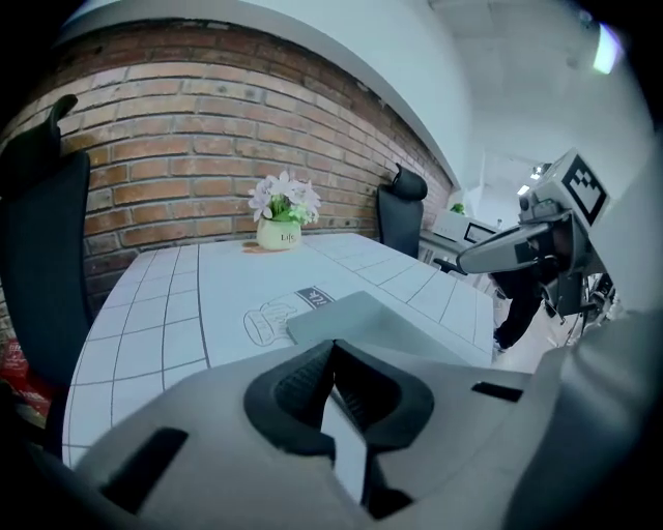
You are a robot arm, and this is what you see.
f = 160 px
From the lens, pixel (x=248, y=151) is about 14.8 inches away.
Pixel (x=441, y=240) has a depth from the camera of 43.2 inches.
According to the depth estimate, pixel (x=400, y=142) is 30.4 inches from the camera.
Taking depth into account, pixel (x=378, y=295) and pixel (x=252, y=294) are 8.7 inches apart.
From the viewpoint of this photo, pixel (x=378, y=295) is 11.2 inches away.
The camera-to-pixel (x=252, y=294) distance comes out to 9.0 inches.
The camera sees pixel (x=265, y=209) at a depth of 13.3 inches.
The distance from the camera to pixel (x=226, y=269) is 10.9 inches.
